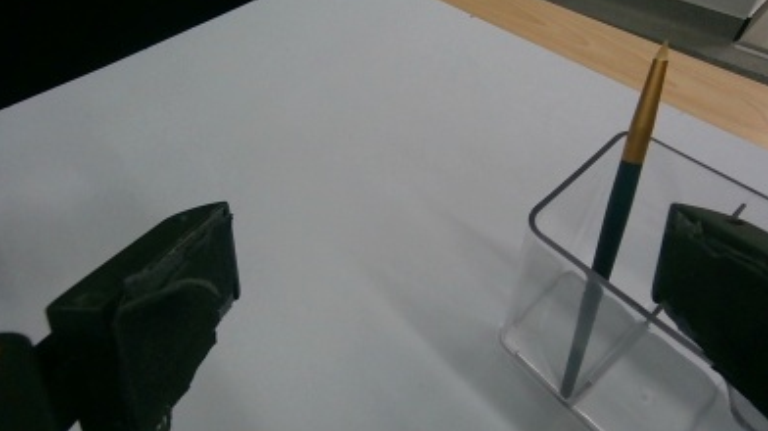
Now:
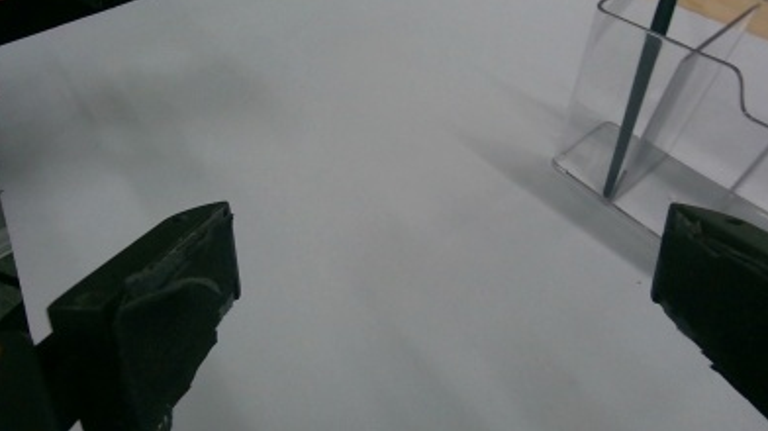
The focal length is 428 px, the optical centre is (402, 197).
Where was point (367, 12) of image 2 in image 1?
[295, 111]
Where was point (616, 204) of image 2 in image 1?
[576, 409]
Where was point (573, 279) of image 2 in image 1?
out of view
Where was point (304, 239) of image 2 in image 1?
out of view
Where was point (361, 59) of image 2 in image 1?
[283, 179]
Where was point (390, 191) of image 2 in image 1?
[300, 384]
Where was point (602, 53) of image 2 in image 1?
[540, 273]
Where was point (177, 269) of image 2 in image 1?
on the gripper
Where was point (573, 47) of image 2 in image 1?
[528, 158]
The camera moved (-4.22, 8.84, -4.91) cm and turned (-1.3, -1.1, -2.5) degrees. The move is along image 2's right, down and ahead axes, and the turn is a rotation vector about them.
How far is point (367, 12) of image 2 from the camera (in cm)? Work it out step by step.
Match in image 1: (295, 111)
Lens distortion: small
Corrected for the turn = (295, 111) rotated by (1.3, 1.1, 2.5) degrees = (307, 97)
Disparity in y = 97 - 12 = 85 px
Pixels from centre = 97 - 197 = -100 px
Depth = (focal length × move down - pixels from centre × move ahead) / disparity = (428 × 8.84 - (-100) × (-4.91)) / 85 = (3783.52 - 491) / 85 = 3292.52 / 85 = 38.7 cm
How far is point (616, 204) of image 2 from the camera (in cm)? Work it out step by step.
Match in image 1: (576, 409)
Lens distortion: small
Corrected for the turn = (576, 409) rotated by (1.3, 1.1, 2.5) degrees = (574, 406)
Disparity in y = 406 - 204 = 202 px
Pixels from centre = 406 - 197 = 209 px
Depth = (focal length × move down - pixels from centre × move ahead) / disparity = (428 × 8.84 - 209 × (-4.91)) / 202 = (3783.52 - (-1026.19)) / 202 = 4809.71 / 202 = 23.8 cm
